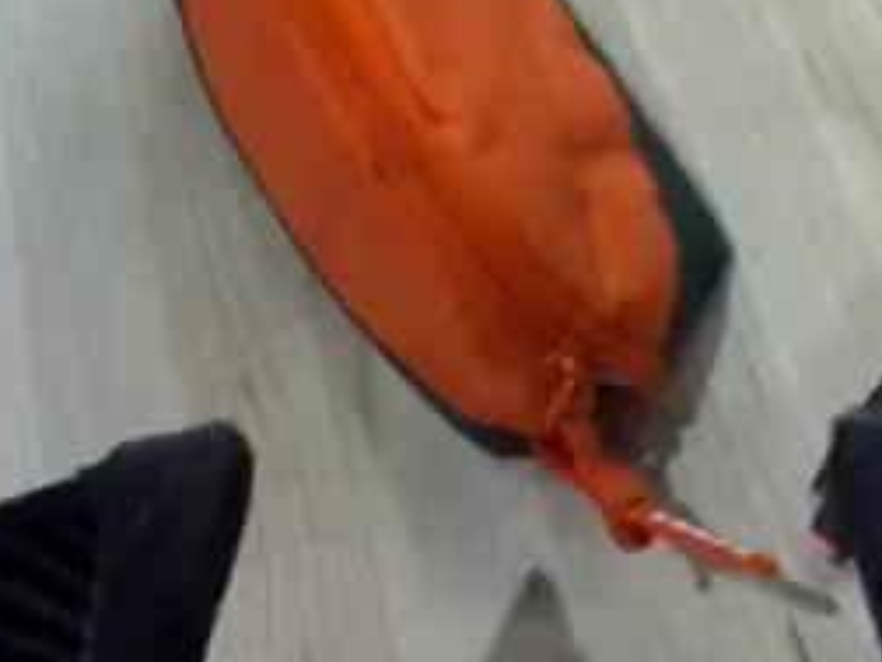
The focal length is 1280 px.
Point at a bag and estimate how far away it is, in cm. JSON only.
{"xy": [484, 194], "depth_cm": 24.0}
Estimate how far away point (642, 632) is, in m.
0.28
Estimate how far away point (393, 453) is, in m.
0.32
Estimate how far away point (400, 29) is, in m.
0.25
